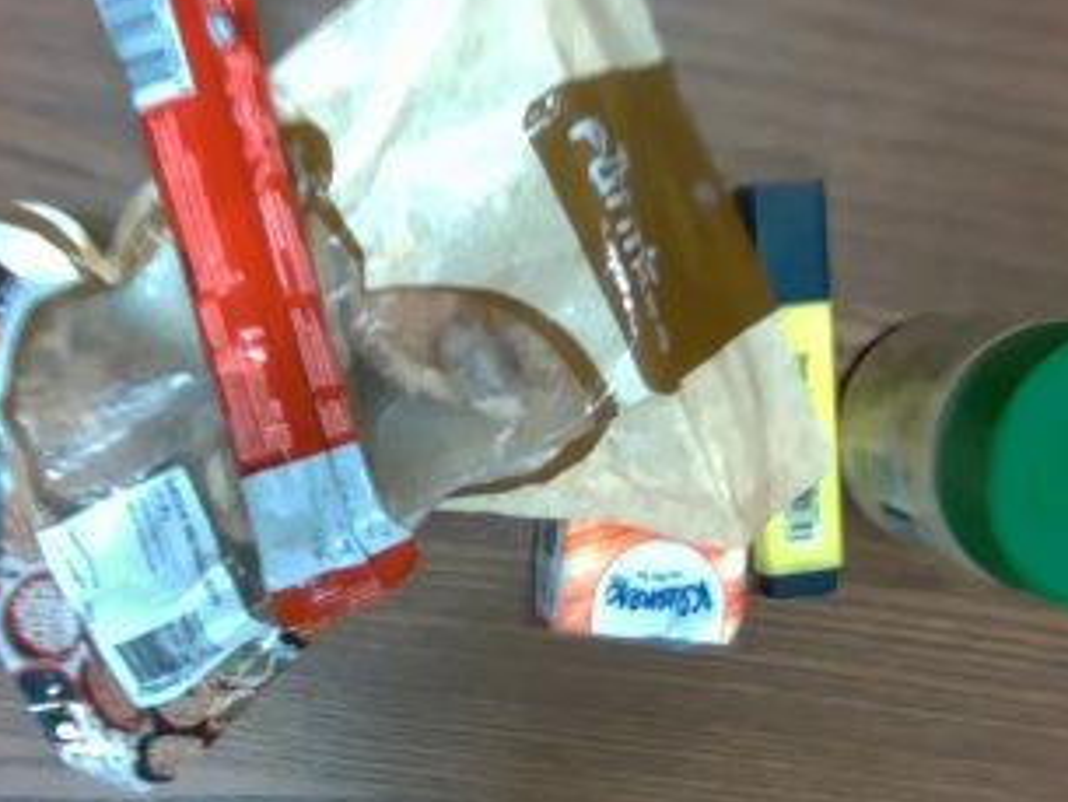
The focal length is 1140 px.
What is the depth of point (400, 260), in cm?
25.4
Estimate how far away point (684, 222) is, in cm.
26.7
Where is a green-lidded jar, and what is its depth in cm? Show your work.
Position in the image: (1045, 453)
Opposite edges: (1035, 594), (1049, 325)
Size in the image = sqrt((1049 - 1035)^2 + (594 - 325)^2) = 269 px
Physical size: about 6.0 cm
Depth = focal length * physical size / size in the image = 1140 * 6.0 / 269 = 25.4 cm
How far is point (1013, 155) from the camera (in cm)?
32.8
